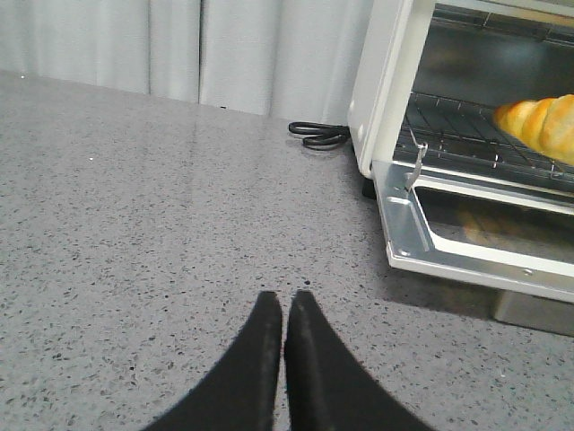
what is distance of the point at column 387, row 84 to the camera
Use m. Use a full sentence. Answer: Along the camera's viewing axis, the point at column 387, row 84 is 0.37 m out.
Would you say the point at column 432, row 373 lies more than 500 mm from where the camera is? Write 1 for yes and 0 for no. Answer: 0
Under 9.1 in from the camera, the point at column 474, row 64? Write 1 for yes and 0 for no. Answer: 0
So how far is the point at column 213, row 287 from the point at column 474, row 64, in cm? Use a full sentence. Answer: Going straight from the point at column 213, row 287 to the point at column 474, row 64 covers 43 cm.
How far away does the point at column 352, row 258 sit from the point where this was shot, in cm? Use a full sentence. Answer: The estimated depth of the point at column 352, row 258 from the camera is 32 cm.
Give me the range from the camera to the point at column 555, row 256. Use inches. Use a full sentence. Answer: Measured from the camera, the point at column 555, row 256 is 15 in away.
